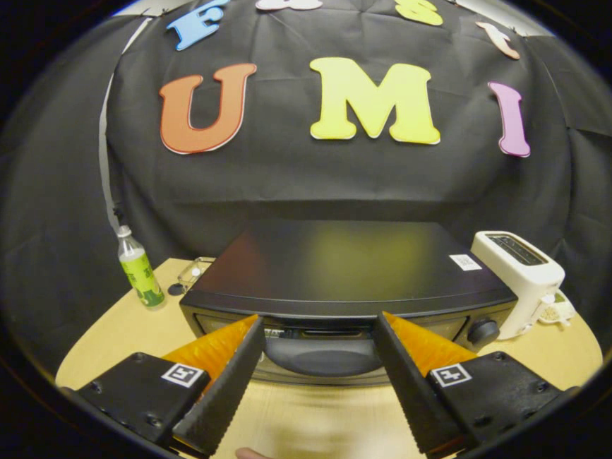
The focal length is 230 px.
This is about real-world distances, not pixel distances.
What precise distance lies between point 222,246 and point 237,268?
1.390ft

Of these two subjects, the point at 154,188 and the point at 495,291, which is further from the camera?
the point at 154,188

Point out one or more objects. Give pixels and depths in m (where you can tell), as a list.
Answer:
- bottle (138, 267): 0.344 m
- oven (344, 267): 0.227 m
- table (97, 338)
- white toaster (521, 275)
- round knob (483, 332): 0.144 m
- clear container (193, 273)

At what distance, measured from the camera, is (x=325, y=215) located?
56.3cm

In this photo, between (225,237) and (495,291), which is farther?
(225,237)

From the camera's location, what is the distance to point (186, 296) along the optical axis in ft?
0.60

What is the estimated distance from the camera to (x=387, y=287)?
7.51 inches

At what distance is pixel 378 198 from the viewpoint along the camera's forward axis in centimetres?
53.9

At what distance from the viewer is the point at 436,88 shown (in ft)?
1.42

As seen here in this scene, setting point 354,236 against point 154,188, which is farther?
point 154,188

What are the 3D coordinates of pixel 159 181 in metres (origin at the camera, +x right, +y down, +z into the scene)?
(-0.446, -0.162, 0.563)

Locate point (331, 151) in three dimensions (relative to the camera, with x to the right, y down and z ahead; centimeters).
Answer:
(6.0, -22.0, 52.5)

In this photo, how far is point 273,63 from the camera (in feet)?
1.50

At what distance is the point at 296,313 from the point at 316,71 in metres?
0.63

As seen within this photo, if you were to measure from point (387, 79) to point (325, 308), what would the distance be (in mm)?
639

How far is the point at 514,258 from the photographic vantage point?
0.25 meters

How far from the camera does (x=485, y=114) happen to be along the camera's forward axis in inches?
16.34

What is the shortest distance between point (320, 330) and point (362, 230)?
19.5 centimetres
